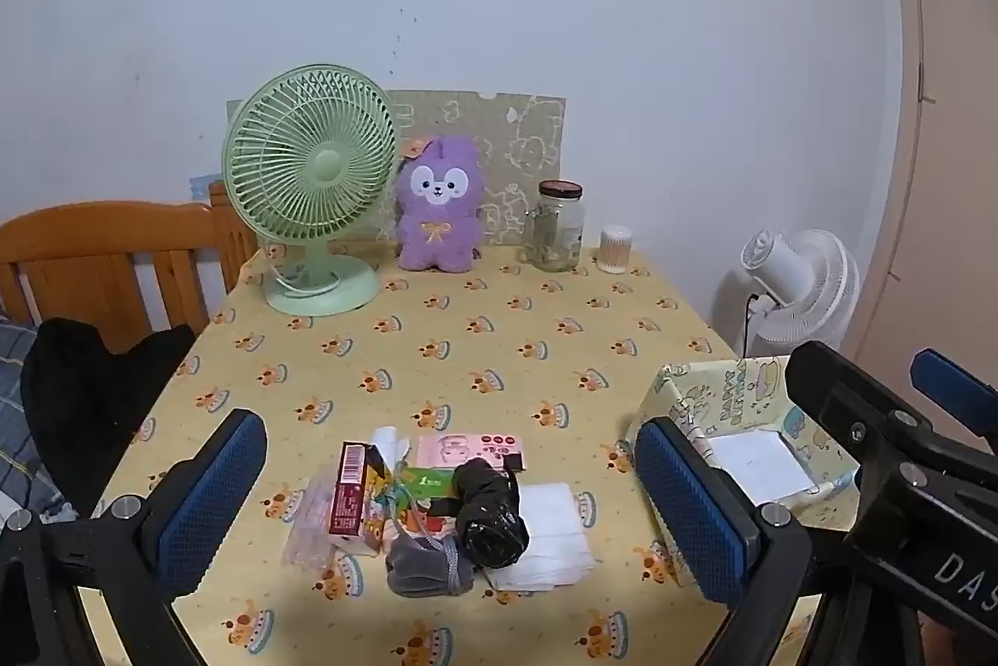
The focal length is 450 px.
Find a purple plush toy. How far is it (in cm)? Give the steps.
Location: (441, 183)
Edges: (440, 137), (440, 269)
Span in the image = 269 - 137 = 132 px
Physical span: about 21.7 cm
Distance = focal length * physical span / span in the image = 450 * 21.7 / 132 = 74.0 cm
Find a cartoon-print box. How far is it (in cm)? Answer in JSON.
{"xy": [710, 399], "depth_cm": 33.1}
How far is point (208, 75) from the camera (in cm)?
63.2
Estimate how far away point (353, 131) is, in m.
0.47
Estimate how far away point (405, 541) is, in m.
0.24
